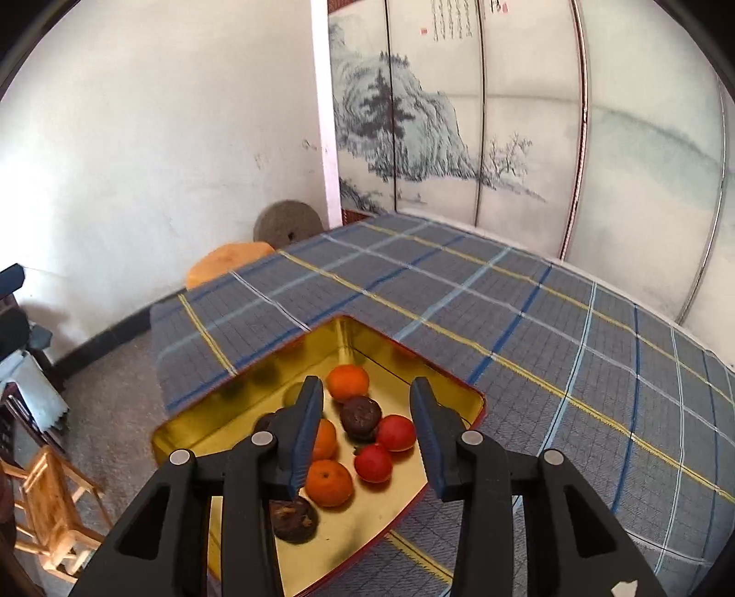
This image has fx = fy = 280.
Tell me the distance between the camera and the gold tin tray located at column 363, row 349. [m] No need to be exact. Digits only. 0.30
Which object, the spot at column 364, row 494 or the spot at column 225, row 446, has more distance to the camera? spot at column 225, row 446
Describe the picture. A black two-fingered gripper hovers over a gold container of orange, red and dark purple round fruits on a bed-like surface with a grey plaid cover, beside panels painted with a mountain landscape.
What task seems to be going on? The gripper seems to be reaching to pick up fruit from a container.
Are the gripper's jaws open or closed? Open
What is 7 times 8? 7 times 8 is 56.
Report the depth value at the spot at column 352, row 90. [m] No need to be exact. Digits only. 1.24
